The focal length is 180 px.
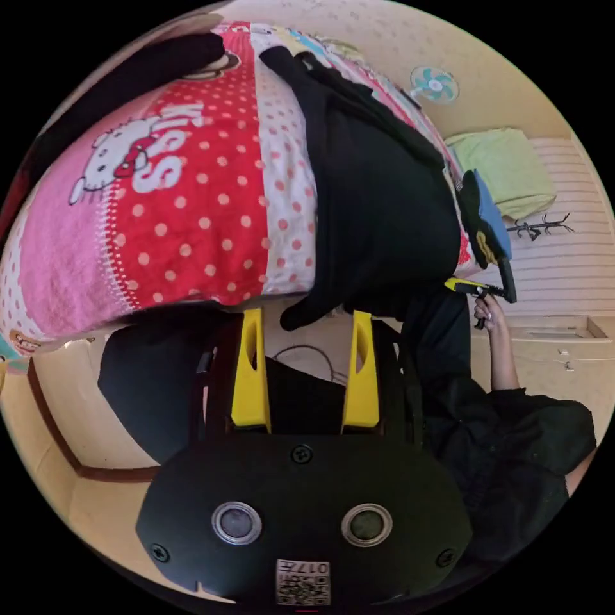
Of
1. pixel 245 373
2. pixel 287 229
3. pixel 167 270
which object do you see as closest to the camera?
pixel 245 373

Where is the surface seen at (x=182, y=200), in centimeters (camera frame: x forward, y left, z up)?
(9.3, 8.9, 7.8)

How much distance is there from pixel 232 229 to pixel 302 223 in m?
0.064

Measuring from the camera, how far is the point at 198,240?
0.361 feet

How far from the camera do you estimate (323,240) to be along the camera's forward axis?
0.170 metres

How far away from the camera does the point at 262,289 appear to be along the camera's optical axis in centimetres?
17.3

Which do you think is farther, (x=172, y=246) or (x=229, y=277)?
(x=229, y=277)

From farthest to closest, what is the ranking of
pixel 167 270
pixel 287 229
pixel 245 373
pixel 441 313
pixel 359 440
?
pixel 441 313
pixel 287 229
pixel 167 270
pixel 245 373
pixel 359 440

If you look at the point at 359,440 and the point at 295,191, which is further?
the point at 295,191

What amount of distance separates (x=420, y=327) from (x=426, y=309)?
56 mm

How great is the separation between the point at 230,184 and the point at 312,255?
10.0 centimetres

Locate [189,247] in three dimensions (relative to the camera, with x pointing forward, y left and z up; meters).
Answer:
(0.108, 0.086, 0.047)

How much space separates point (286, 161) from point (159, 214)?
115 millimetres

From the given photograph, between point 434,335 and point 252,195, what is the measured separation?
1.759 feet

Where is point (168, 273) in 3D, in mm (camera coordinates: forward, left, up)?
(108, 105, 29)

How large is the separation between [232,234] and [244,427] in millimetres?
126

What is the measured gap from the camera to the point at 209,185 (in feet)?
0.331

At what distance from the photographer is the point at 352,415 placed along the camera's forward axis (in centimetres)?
6.3

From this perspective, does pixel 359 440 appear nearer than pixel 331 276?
Yes

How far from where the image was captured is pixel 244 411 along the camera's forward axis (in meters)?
0.063

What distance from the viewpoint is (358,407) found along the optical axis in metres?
0.065

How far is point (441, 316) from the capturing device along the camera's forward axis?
1.473ft

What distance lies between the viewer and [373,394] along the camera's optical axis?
7.0cm
